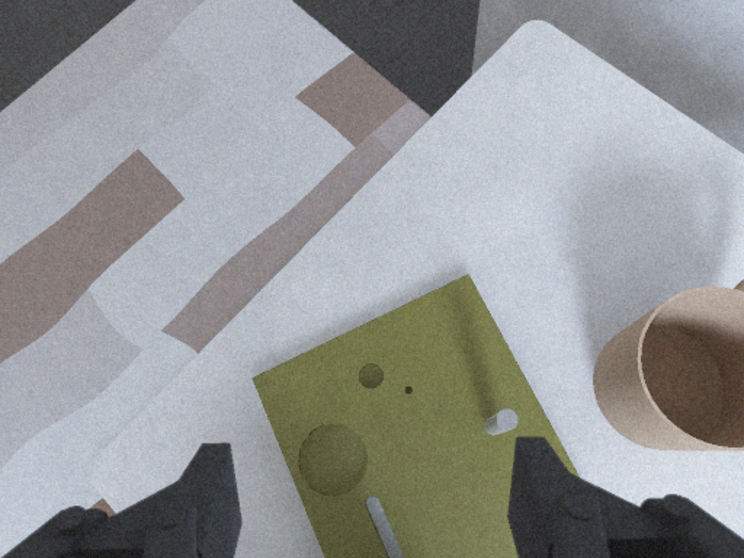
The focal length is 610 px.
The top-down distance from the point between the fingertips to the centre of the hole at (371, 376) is 2 inches.
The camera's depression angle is 73°.
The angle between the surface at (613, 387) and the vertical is 1°.
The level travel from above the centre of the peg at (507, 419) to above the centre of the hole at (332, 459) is 4 inches.
